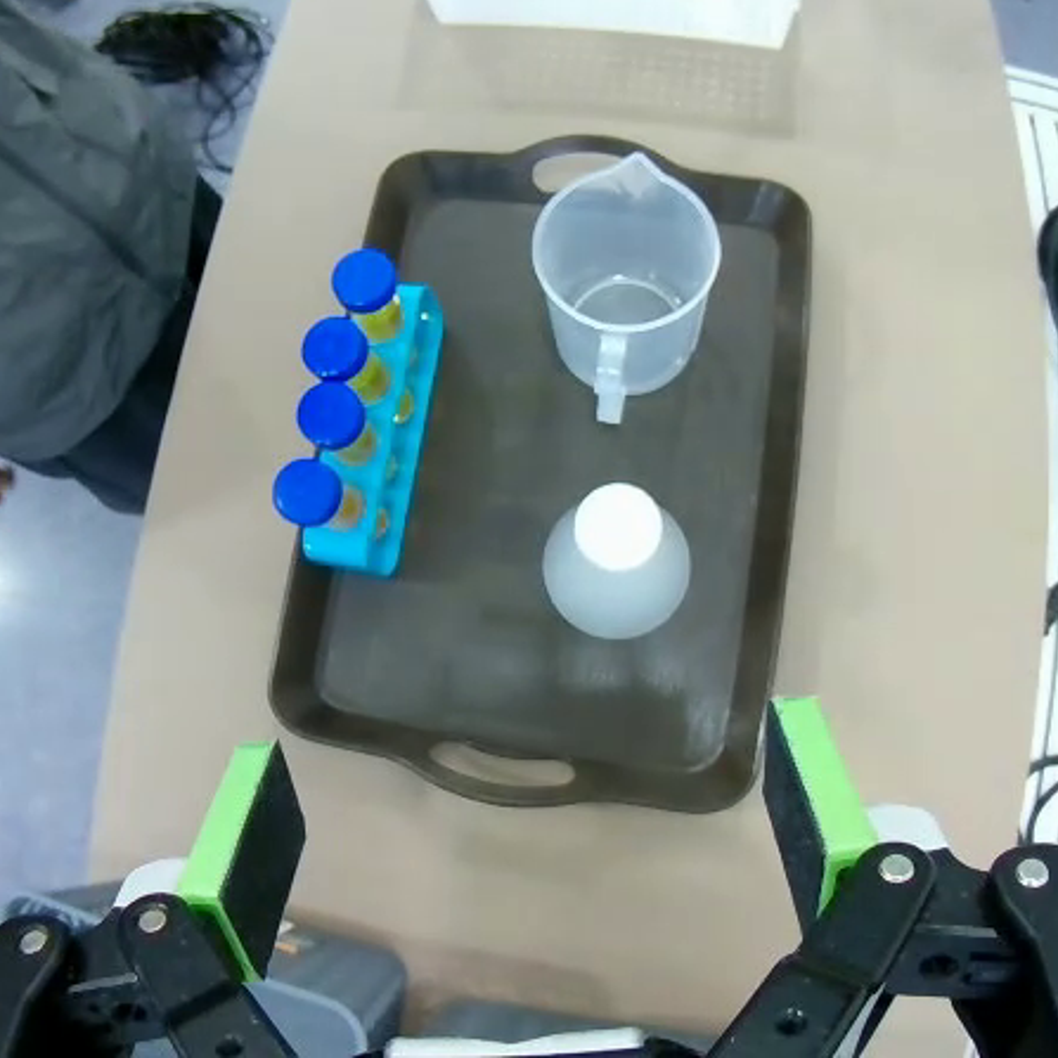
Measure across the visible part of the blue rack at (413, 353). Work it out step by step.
Real span ≈ 17.2 cm
Opposite edges: (345, 567), (415, 284)
Apparent span = sqrt((415 - 345)^2 + (567 - 284)^2) = 292 px
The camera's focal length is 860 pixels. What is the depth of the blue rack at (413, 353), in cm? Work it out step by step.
Distance = focal length * real span / apparent span = 860 * 17.2 / 292 = 50.7 cm
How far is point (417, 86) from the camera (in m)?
0.602
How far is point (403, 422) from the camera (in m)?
0.527
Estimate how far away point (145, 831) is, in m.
0.527
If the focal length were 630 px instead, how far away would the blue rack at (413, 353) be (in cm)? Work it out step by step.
Distance = focal length * real span / apparent span = 630 * 17.2 / 292 = 37.1 cm
